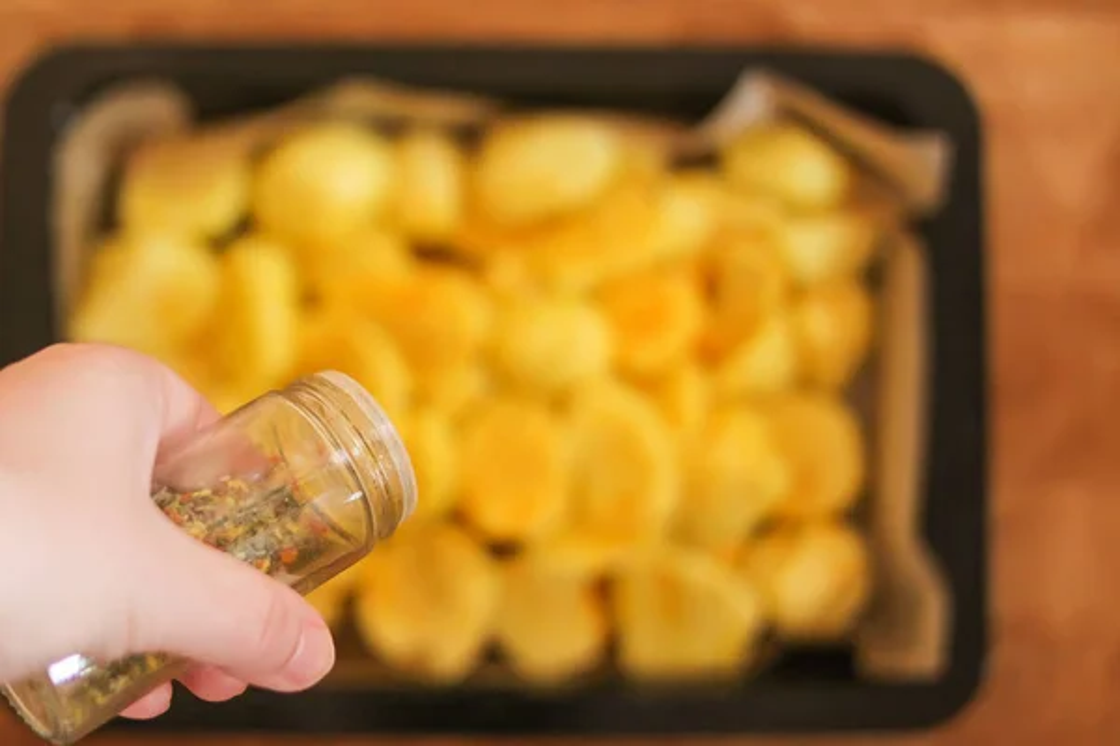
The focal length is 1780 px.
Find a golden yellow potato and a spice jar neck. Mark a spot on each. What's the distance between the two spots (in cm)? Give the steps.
Golden yellow potato: at (620, 465), depth ≈ 69.2 cm
Spice jar neck: at (361, 444), depth ≈ 44.5 cm
Difference in the image plane ≈ 7.5 cm
Depth difference = 69.2 - 44.5 = 24.7 cm
Total distance = √(difference in the image plane² + depth difference²) = √(7.5² + 24.7²) = 25.8 cm
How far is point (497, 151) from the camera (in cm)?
73.0
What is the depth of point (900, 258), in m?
0.736
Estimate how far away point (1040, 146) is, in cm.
78.7
